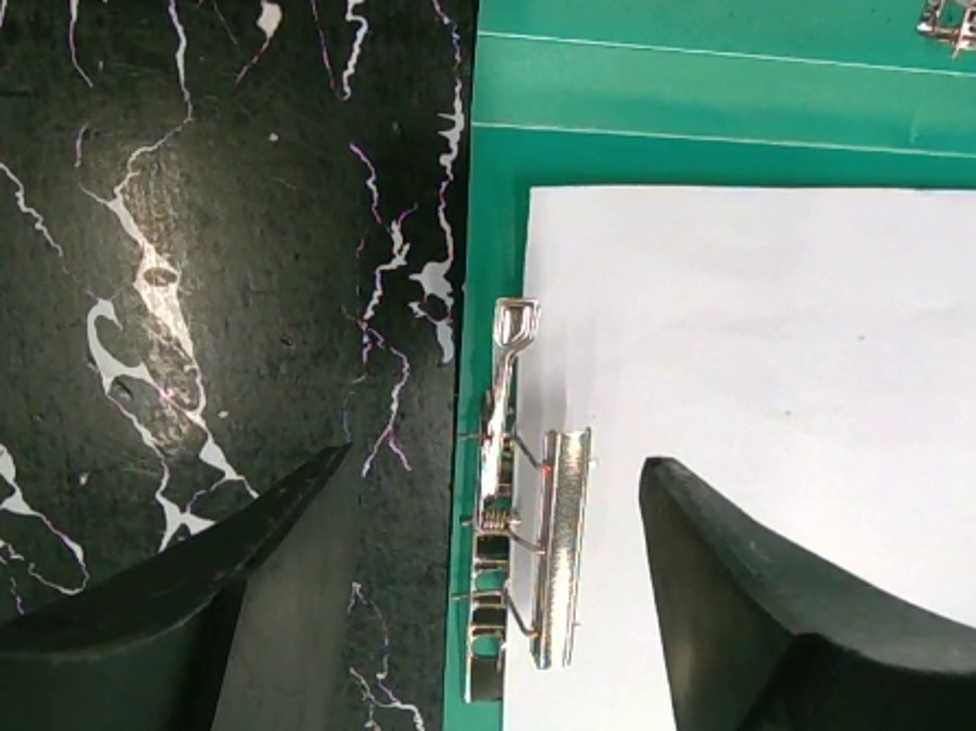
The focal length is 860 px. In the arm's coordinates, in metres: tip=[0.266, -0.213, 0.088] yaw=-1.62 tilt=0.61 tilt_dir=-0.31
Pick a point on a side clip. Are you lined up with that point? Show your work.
Side clip: pixel (537, 567)
Spot straight below the gripper: (458, 362)
Gap right in the picture ~ 0.021 m
Gap up in the picture ~ -0.059 m
Picture right, in the arm's axes = (cos(yaw), sin(yaw)) = (cos(-1.62), sin(-1.62)) = (-0.049, -0.999)
Picture up, in the arm's axes = (-sin(yaw), cos(yaw)) = (0.999, -0.049)
Move = gap right * picture right + gap up * picture up = 0.021 * (-0.049, -0.999) + (-0.059) * (0.999, -0.049) = (-0.060, -0.018) m
Target = tip + move = (0.266, -0.213) + (-0.060, -0.018) = (0.206, -0.231) m
Distance to move = sqrt((-0.060)**2 + (-0.018)**2) = 0.063 m
Lined up (within 0.02 m)? 0.063 >= 0.02, so no
